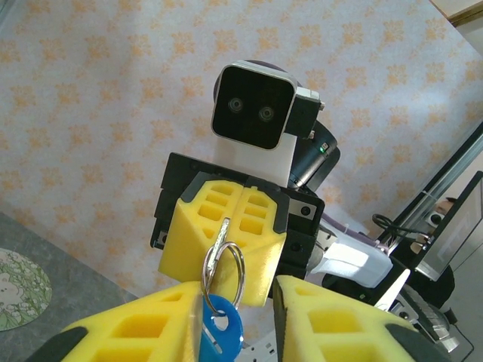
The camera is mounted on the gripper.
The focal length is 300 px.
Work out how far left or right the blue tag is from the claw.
0.4 centimeters left

